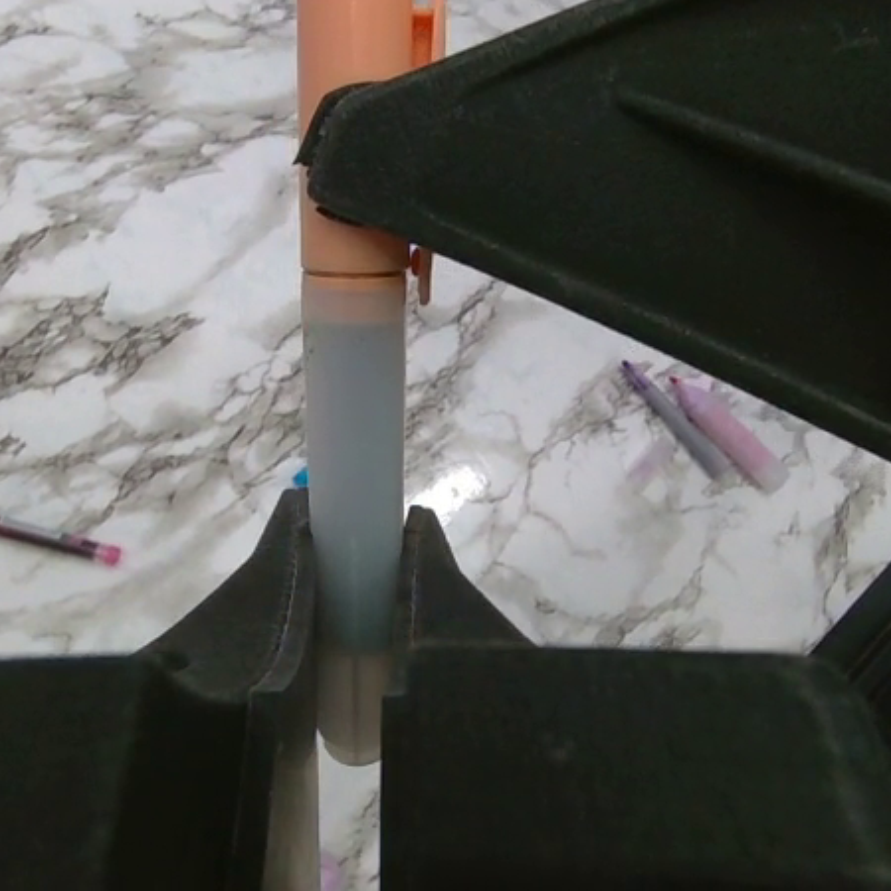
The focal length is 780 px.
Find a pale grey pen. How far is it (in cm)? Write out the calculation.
Pixel: (701, 446)
Edges: (622, 366), (724, 473)
Apparent span = √((724 − 622)² + (473 − 366)²) = 148 px
Physical span ≈ 10.0 cm
Distance from the camera = focal length × physical span / apparent span = 780 × 10.0 / 148 = 52.7 cm
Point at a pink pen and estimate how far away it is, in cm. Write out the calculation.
Pixel: (705, 406)
Edges: (675, 379), (781, 485)
Apparent span = √((781 − 675)² + (485 − 379)²) = 150 px
Physical span ≈ 10.1 cm
Distance from the camera = focal length × physical span / apparent span = 780 × 10.1 / 150 = 52.5 cm
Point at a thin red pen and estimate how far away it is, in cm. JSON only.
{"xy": [0, 525], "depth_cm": 37.2}
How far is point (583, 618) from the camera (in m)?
0.448
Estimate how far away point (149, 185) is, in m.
0.495
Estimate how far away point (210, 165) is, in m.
0.517
